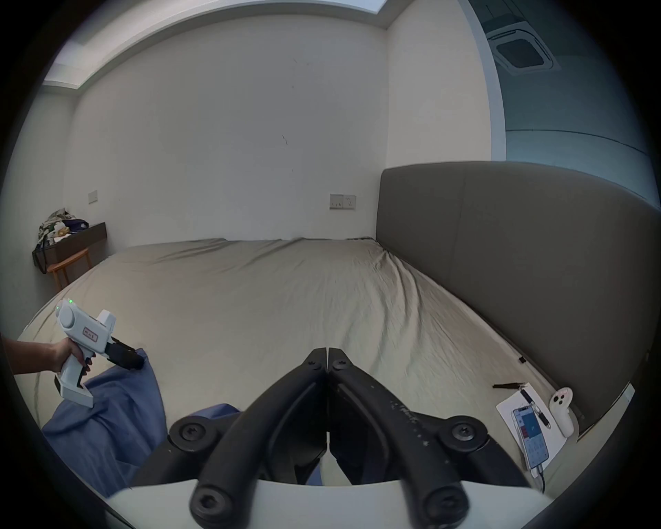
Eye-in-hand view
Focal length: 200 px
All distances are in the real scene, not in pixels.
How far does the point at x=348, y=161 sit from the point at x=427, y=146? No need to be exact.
approx 53cm
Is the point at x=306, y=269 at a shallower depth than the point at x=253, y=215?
yes
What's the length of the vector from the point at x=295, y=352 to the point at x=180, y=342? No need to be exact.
Approximately 29cm.
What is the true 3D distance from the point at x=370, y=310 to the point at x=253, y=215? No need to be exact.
The distance is about 98cm.
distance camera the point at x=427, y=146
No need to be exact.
78cm, roughly.
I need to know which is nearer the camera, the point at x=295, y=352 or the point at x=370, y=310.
The point at x=295, y=352 is the nearer one.
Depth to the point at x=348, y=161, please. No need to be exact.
The point at x=348, y=161 sits about 115cm away.
